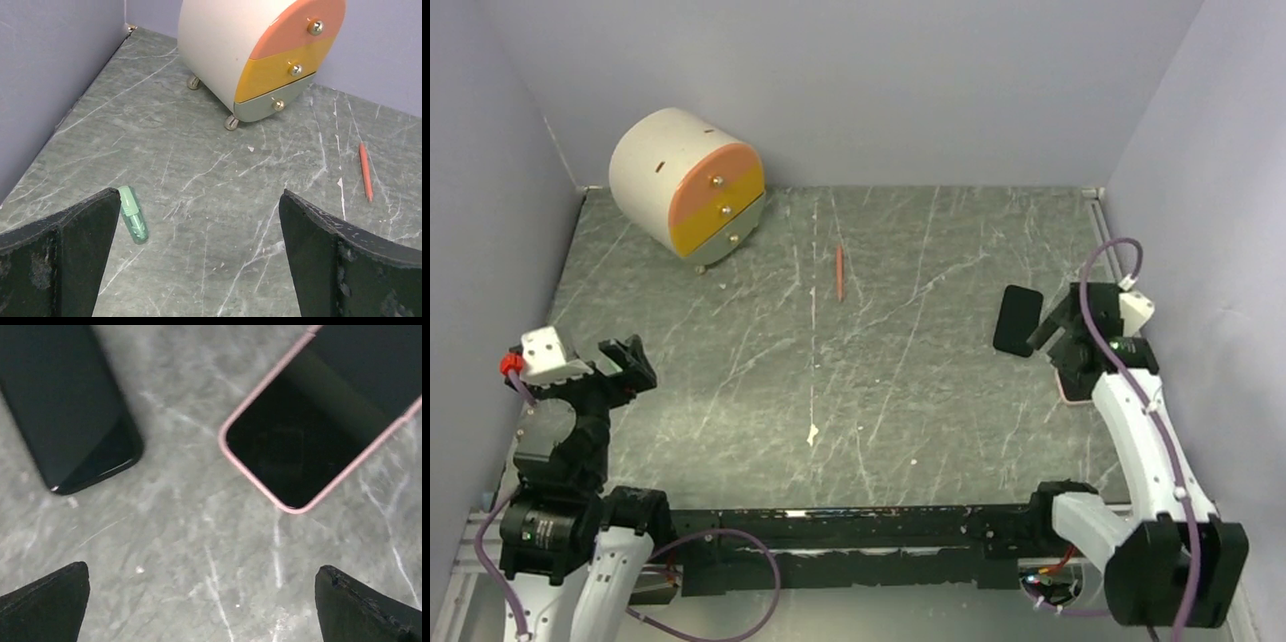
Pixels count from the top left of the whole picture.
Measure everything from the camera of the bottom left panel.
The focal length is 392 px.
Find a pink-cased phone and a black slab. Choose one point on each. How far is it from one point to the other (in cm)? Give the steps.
Pink-cased phone: pixel (350, 402), depth ≈ 23.3 cm
Black slab: pixel (53, 393), depth ≈ 25.4 cm
Difference across the image ≈ 18.7 cm
Depth difference = 25.4 - 23.3 = 2.1 cm
Straight-line distance = √(difference across the image² + depth difference²) = √(18.7² + 2.1²) = 18.8 cm
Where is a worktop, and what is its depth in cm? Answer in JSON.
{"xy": [206, 605], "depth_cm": 27.8}
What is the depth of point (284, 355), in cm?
24.0
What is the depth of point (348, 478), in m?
0.249
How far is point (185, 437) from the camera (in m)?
0.258
